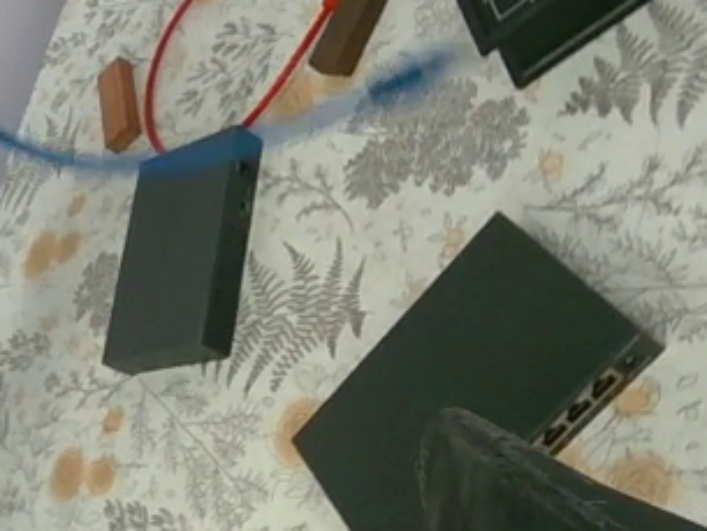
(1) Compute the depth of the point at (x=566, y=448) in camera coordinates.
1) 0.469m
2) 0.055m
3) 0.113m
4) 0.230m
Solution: 1
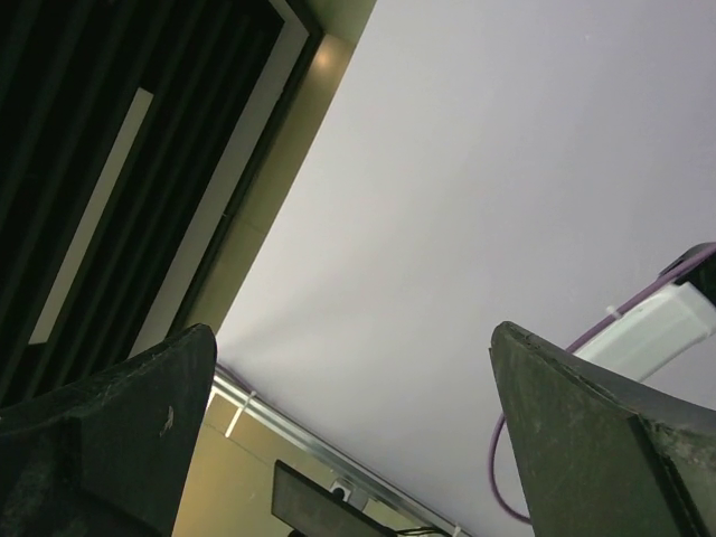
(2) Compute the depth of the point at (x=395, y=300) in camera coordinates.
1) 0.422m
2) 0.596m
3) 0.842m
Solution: 3
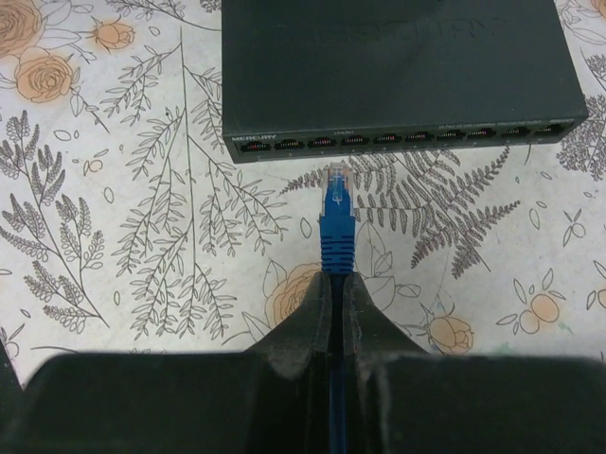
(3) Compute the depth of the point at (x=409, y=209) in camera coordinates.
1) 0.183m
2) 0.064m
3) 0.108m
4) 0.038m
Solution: 1
